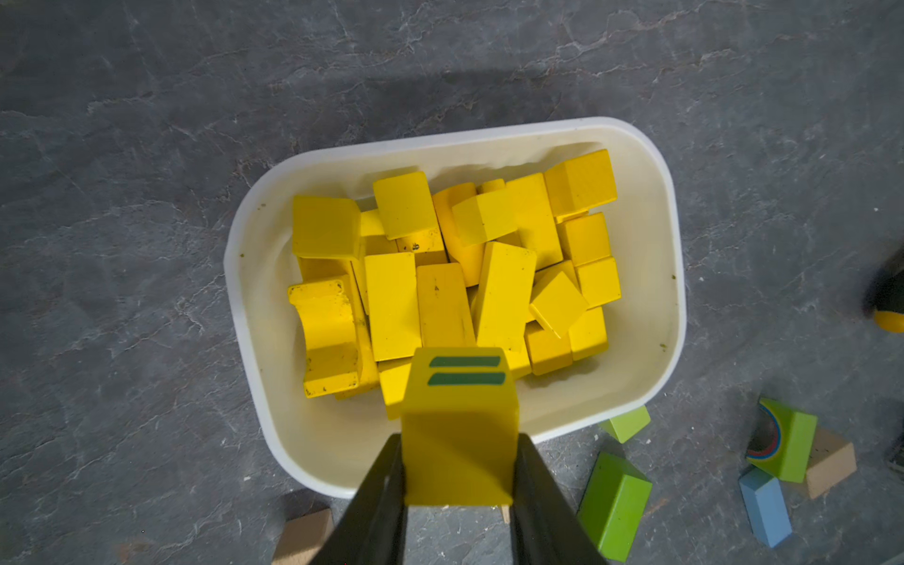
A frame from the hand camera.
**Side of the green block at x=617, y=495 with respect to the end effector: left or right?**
My answer: right.

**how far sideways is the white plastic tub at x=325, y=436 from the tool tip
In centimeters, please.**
From here, 7.4cm left.

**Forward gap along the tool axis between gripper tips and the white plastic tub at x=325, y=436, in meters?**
Around 0.057m forward.

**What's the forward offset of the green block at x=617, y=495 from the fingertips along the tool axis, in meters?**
Around 0.079m to go.

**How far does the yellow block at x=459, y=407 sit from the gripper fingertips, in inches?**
Distance is 1.1in.

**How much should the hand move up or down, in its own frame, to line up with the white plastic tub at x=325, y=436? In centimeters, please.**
Go 6.8cm down.

